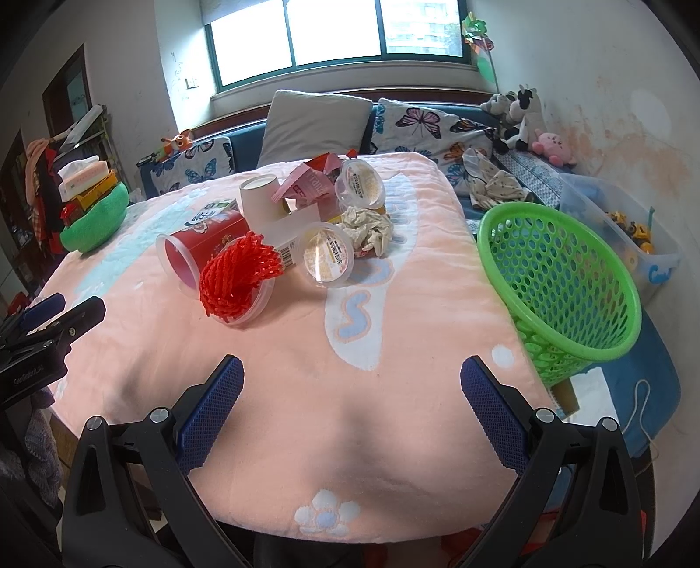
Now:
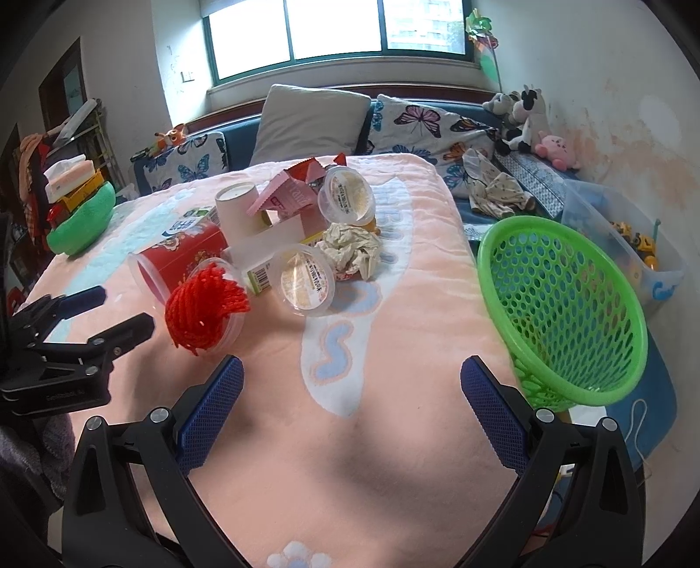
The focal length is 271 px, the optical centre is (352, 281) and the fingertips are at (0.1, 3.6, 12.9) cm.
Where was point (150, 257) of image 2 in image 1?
[180, 238]
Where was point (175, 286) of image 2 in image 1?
[203, 264]
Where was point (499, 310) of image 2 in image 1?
[499, 277]
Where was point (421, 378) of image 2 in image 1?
[432, 334]
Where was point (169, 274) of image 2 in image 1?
[198, 253]
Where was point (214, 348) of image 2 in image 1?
[242, 317]
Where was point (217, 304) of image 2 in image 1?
[252, 269]
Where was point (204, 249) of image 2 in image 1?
[230, 233]
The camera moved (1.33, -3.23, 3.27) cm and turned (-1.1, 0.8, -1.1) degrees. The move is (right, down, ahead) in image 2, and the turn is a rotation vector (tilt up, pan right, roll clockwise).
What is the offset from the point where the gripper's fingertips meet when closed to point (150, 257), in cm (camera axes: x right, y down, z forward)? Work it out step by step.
Same point in image 1: (180, 238)
Lens distortion: too large to triangulate
Depth by eye: about 22.2 cm
Right of the camera: about -21.0 cm
Down from the camera: about -2.5 cm
From the fingertips = (right, down, depth) - fingertips = (-21.0, -2.5, 22.2) - (0.1, 3.6, 12.9) = (-21.1, -6.1, 9.3) cm
Is that point where the fingertips would close? no
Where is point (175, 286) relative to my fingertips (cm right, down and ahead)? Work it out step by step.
Same point in image 1: (203, 264)
Lens distortion: too large to triangulate
Depth by eye: about 24.0 cm
Right of the camera: about -18.6 cm
Down from the camera: about 0.5 cm
From the fingertips = (right, down, depth) - fingertips = (-18.6, 0.5, 24.0) - (0.1, 3.6, 12.9) = (-18.7, -3.1, 11.1) cm
Is that point where the fingertips would close? no
